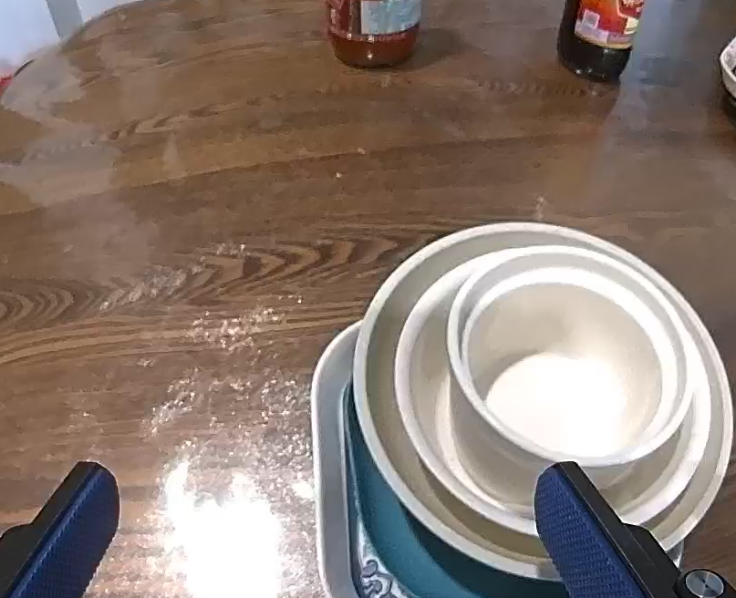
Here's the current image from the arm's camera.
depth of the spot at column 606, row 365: 8.3 in
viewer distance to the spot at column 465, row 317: 7.3 in
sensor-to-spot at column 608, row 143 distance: 14.3 in
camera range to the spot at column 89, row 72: 16.8 in
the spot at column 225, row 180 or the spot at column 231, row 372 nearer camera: The spot at column 231, row 372
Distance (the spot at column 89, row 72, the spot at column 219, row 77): 5.3 in
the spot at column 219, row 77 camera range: 16.0 in
